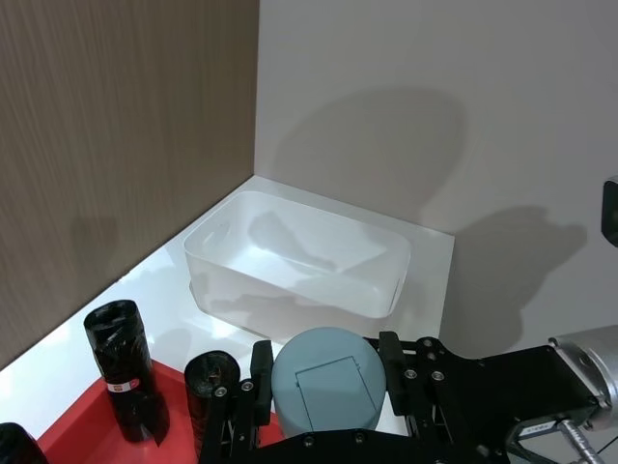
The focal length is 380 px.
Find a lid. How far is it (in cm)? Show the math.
Location: (328, 382)
Edge pixels: (271, 385), (385, 375)
Size in the image = √((385 - 271)² + (385 - 375)²) = 114 px
Physical size ≈ 4.9 cm
Depth = focal length × physical size / size in the image = 380 × 4.9 / 114 = 16.3 cm
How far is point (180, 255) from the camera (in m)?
0.675
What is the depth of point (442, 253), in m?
0.758
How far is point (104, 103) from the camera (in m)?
0.483
